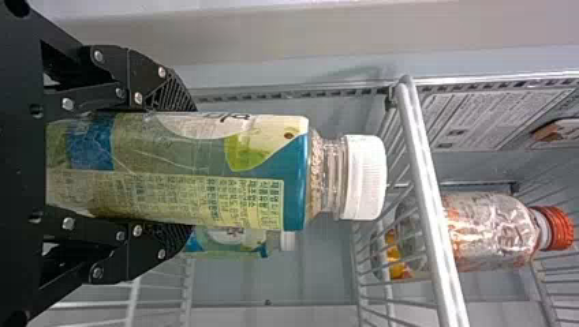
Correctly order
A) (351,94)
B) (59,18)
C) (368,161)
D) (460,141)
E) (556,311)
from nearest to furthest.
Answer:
(368,161) → (59,18) → (351,94) → (460,141) → (556,311)

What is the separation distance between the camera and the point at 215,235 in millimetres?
352

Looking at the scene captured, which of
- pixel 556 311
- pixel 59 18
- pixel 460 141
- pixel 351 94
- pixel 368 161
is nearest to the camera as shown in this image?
pixel 368 161

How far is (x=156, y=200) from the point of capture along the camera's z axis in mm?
126

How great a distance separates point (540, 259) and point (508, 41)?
40.5 centimetres

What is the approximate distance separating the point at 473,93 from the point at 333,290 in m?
0.372

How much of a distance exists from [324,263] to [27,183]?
486 mm

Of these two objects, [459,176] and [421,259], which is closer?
[421,259]

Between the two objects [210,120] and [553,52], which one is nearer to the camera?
[210,120]

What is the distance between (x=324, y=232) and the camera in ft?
1.758

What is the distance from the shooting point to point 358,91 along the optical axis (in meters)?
0.279

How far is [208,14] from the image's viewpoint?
0.206 metres

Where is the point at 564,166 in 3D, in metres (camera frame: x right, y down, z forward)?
(0.393, 0.007, 0.427)

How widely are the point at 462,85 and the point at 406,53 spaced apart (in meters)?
0.074

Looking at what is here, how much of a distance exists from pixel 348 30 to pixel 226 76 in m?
0.111

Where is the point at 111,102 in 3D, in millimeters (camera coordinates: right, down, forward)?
(-74, -24, 119)

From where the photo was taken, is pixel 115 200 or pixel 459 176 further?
pixel 459 176

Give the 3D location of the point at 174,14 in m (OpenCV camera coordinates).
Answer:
(-0.084, -0.104, 0.206)

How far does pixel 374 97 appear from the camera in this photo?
289 millimetres

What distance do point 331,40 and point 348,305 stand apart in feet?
1.345

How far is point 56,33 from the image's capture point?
3.84 inches

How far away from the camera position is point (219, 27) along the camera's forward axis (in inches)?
8.45

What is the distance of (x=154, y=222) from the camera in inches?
5.49
